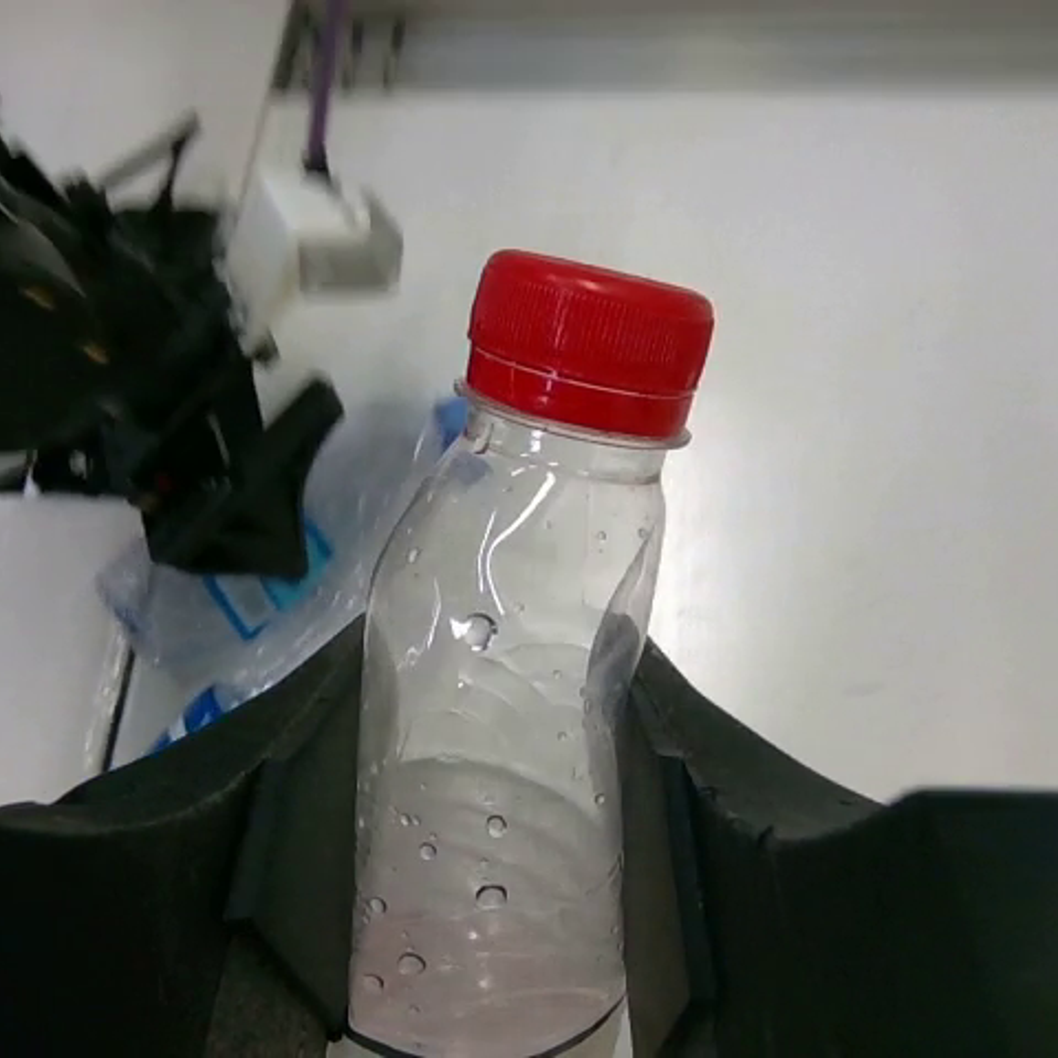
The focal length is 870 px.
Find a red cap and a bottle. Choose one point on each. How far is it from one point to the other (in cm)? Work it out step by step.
Red cap: pixel (587, 347), depth ≈ 10.0 cm
Bottle: pixel (519, 567), depth ≈ 10.8 cm
Difference in the image plane ≈ 2.7 cm
Depth difference = 10.8 - 10.0 = 0.8 cm
Total distance = √(difference in the image plane² + depth difference²) = √(2.7² + 0.8²) = 2.8 cm
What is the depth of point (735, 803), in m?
0.07
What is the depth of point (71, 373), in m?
0.24
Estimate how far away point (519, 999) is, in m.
0.11
